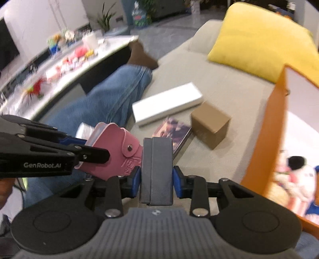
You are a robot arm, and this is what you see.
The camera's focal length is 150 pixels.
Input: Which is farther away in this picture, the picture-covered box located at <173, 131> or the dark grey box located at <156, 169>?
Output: The picture-covered box
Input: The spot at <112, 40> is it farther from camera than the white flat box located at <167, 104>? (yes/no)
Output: Yes
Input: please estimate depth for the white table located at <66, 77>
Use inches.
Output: 24.9 in
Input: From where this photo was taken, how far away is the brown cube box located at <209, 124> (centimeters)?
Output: 22.8 cm
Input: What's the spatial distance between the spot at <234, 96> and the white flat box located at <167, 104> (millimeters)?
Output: 172 mm
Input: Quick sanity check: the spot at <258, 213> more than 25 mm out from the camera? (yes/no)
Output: Yes
